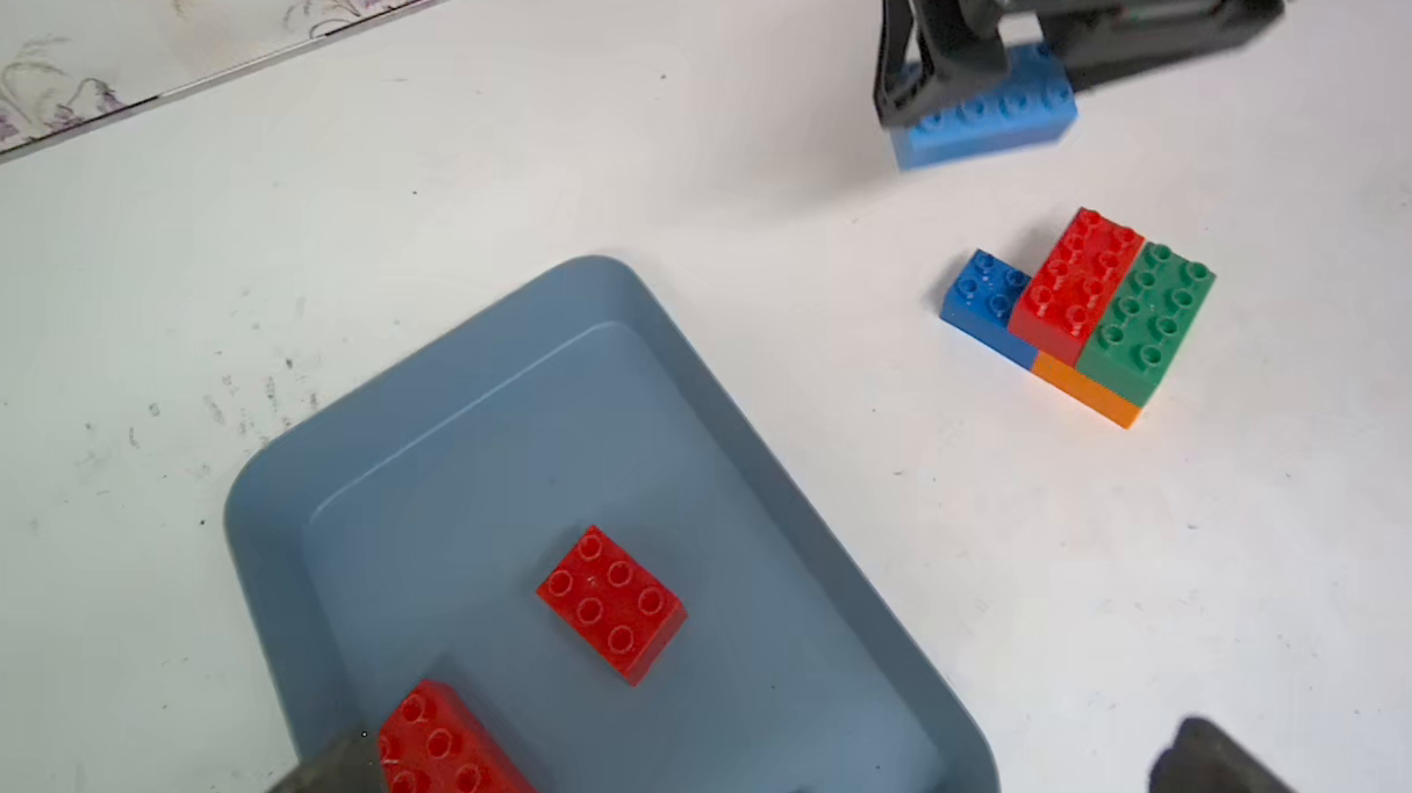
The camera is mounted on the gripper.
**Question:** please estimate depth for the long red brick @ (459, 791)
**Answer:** Around 26.7 centimetres

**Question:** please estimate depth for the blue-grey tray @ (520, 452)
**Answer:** Around 35.6 centimetres

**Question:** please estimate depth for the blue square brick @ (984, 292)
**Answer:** Around 36.6 centimetres

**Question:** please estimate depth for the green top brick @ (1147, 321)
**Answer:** Around 32.9 centimetres

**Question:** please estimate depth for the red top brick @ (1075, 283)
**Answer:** Around 34.1 centimetres

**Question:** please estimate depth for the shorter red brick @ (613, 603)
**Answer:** Around 29.8 centimetres

